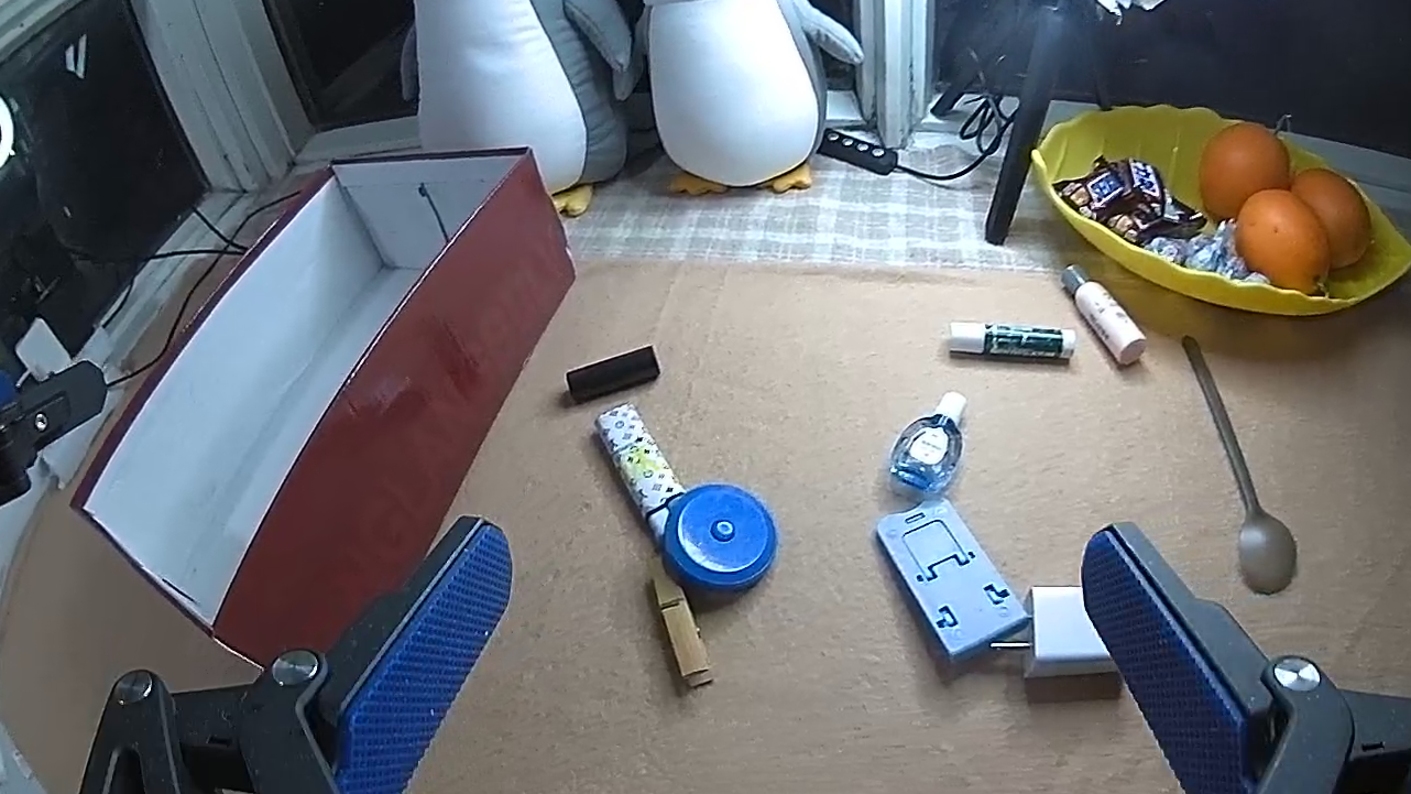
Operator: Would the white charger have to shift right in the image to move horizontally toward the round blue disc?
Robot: No.
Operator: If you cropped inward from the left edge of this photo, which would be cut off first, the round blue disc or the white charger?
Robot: The round blue disc.
